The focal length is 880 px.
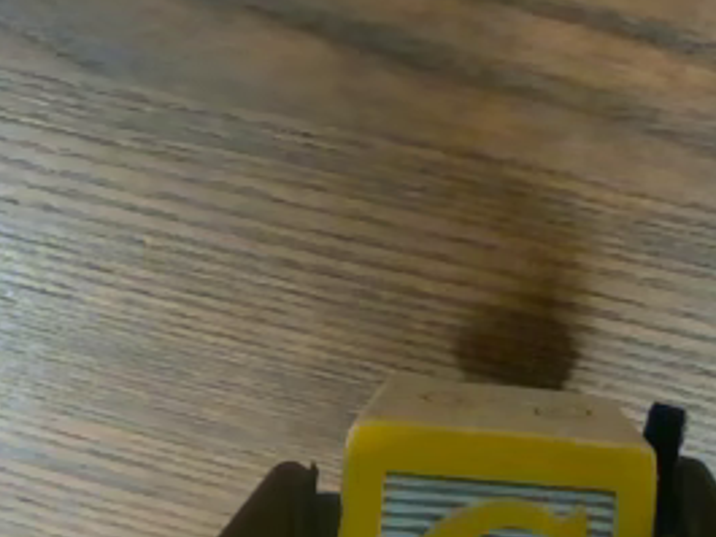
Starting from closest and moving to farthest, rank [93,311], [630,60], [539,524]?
[539,524], [630,60], [93,311]

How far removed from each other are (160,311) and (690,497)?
7.6 centimetres

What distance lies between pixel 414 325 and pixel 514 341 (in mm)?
14

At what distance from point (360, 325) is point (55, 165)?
0.046 metres

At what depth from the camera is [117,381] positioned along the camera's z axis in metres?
0.133

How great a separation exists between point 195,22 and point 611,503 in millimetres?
74

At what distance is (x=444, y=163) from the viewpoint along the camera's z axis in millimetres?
110

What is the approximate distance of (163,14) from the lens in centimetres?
11.0

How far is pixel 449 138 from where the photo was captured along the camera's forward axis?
108 mm

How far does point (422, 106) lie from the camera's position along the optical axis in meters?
0.107

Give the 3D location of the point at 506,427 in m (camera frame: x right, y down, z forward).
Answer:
(0.014, 0.014, 0.080)

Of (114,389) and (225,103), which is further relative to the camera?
(114,389)

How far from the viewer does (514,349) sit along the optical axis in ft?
0.385

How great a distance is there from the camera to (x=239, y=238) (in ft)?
0.393

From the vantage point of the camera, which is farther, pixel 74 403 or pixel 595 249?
pixel 74 403

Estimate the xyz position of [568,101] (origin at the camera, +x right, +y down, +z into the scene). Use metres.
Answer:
(0.026, -0.020, 0.103)

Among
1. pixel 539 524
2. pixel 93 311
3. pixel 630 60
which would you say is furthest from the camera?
pixel 93 311

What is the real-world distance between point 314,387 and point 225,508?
26 millimetres

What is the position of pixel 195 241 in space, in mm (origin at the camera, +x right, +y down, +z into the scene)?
(-21, -4, 121)

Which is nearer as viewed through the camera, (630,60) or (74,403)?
(630,60)

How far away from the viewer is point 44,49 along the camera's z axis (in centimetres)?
11.5

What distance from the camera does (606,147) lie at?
0.343 feet

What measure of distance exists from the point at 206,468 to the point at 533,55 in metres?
0.077
